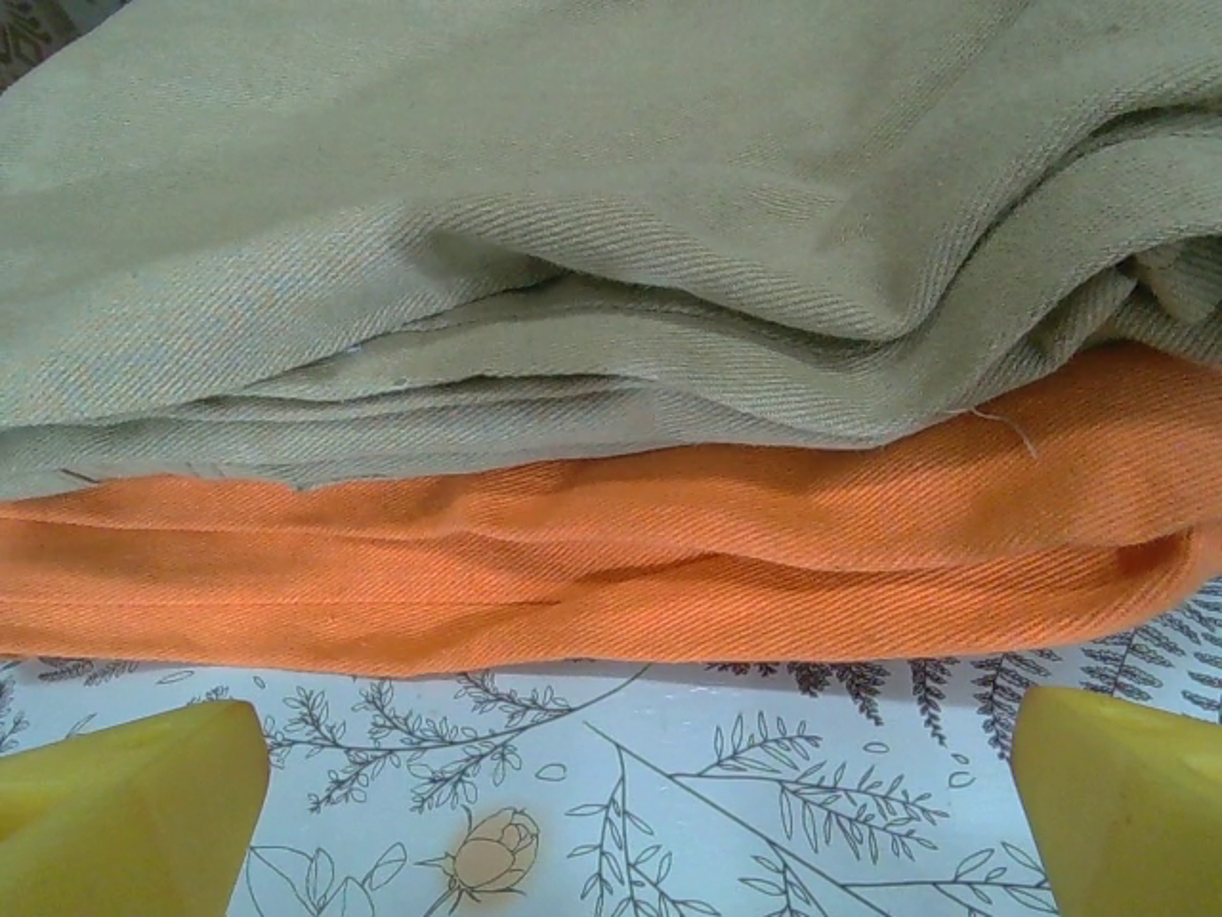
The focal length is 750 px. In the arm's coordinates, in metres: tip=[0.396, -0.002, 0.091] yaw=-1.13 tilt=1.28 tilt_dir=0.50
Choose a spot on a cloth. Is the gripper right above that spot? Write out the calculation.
Cloth: pixel (617, 228)
Going straight down, the gripper lands at: (706, 909)
Offset right in the image: about 0.004 m
Offset up in the image: about 0.088 m
Image right, in the arm's axes = (cos(yaw), sin(yaw)) = (cos(-1.13), sin(-1.13)) = (0.427, -0.904)
Image up, in the arm's axes = (-sin(yaw), cos(yaw)) = (0.904, 0.427)
Move = offset right * image right + offset up * image up = 0.004 * (0.427, -0.904) + 0.088 * (0.904, 0.427) = (0.081, 0.034) m
New position = tip + move = (0.396, -0.002) + (0.081, 0.034) = (0.477, 0.032) m
Distance to move = sqrt(0.081^2 + 0.034^2) = 0.088 m
Lined up (within 0.02 m)? 0.088 >= 0.02, so no
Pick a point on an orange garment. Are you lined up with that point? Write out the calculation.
Orange garment: pixel (940, 543)
Going straight down, the gripper lands at: (706, 909)
Offset right in the image: about 0.054 m
Offset up in the image: about 0.046 m
Image right, in the arm's axes = (cos(yaw), sin(yaw)) = (cos(-1.13), sin(-1.13)) = (0.427, -0.904)
Image up, in the arm's axes = (-sin(yaw), cos(yaw)) = (0.904, 0.427)
Move = offset right * image right + offset up * image up = 0.054 * (0.427, -0.904) + 0.046 * (0.904, 0.427) = (0.065, -0.029) m
New position = tip + move = (0.396, -0.002) + (0.065, -0.029) = (0.461, -0.031) m
Distance to move = sqrt(0.065^2 + (-0.029)^2) = 0.071 m
Lined up (within 0.02 m)? 0.071 >= 0.02, so no
